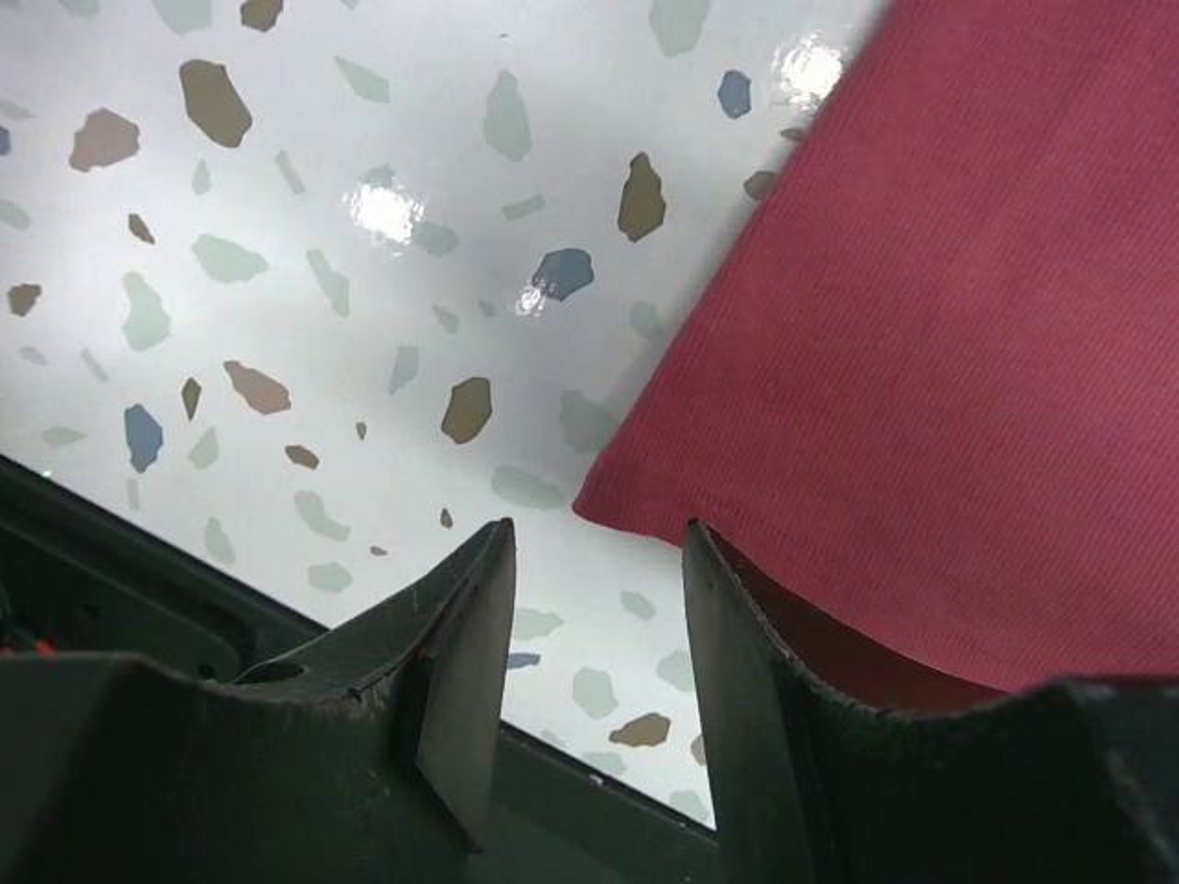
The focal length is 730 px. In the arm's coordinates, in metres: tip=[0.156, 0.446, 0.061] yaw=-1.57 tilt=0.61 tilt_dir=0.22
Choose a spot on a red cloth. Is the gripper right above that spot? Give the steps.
Red cloth: pixel (914, 395)
Where the gripper would land: (625, 472)
Gap right in the image ≈ 0.072 m
Gap up in the image ≈ 0.023 m
Image right, in the arm's axes = (cos(yaw), sin(yaw)) = (cos(-1.57), sin(-1.57)) = (0.001, -1.000)
Image up, in the arm's axes = (-sin(yaw), cos(yaw)) = (1.000, 0.001)
Move = gap right · image right + gap up · image up = 0.072 · (0.001, -1.000) + 0.023 · (1.000, 0.001) = (0.023, -0.072) m
Goal = tip + move = (0.156, 0.446) + (0.023, -0.072) = (0.179, 0.374) m
Distance to move = √(0.023² + (-0.072)²) = 0.076 m
Lined up (within 0.02 m)? 0.076 ≥ 0.02, so no
